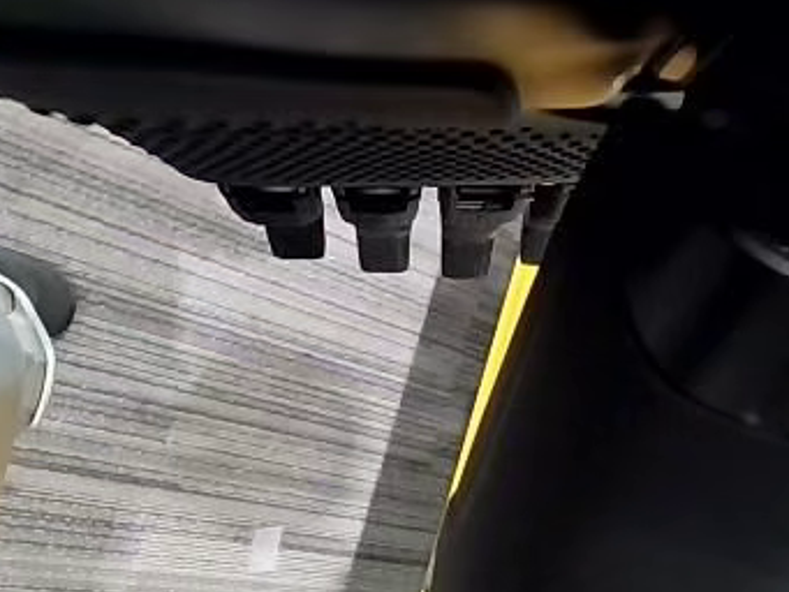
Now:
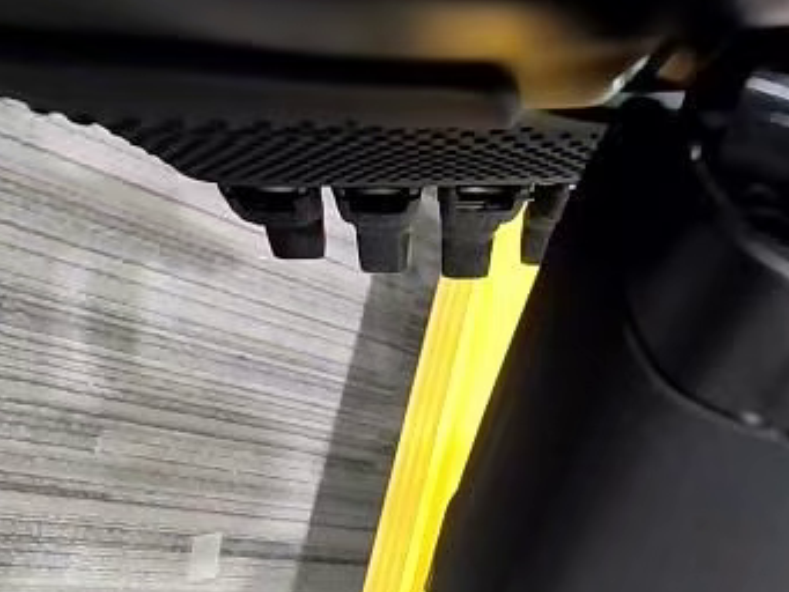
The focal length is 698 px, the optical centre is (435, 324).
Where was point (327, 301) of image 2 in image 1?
[391, 302]
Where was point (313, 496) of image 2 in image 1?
[370, 494]
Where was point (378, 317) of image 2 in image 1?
[440, 320]
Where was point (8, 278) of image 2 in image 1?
[92, 272]
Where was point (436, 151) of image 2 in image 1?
on the gripper
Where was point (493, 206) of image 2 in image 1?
on the gripper
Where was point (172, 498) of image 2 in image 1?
[236, 490]
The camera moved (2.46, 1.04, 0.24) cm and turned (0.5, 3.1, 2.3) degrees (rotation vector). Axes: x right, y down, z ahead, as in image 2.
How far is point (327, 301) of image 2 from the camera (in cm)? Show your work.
In image 1: (391, 302)
Lens distortion: small
Without the rotation = (391, 302) rotated by (-0.5, -3.1, -2.3) degrees = (352, 311)
Shift in x = 352 - 327 = 25 px
Pixels from centre = 352 - 435 = -83 px
Depth = (focal length * move right - pixels from centre * move ahead) / shift = (698 * 2.46 - (-83) * 0.24) / 25 = (1717.08 - (-19.92)) / 25 = 1737 / 25 = 69.5 cm
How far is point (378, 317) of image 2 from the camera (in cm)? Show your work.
In image 1: (440, 320)
Lens distortion: small
Without the rotation = (440, 320) rotated by (-0.5, -3.1, -2.3) degrees = (402, 327)
Shift in x = 402 - 378 = 24 px
Pixels from centre = 402 - 435 = -33 px
Depth = (focal length * move right - pixels from centre * move ahead) / shift = (698 * 2.46 - (-33) * 0.24) / 24 = (1717.08 - (-7.92)) / 24 = 1725 / 24 = 71.9 cm
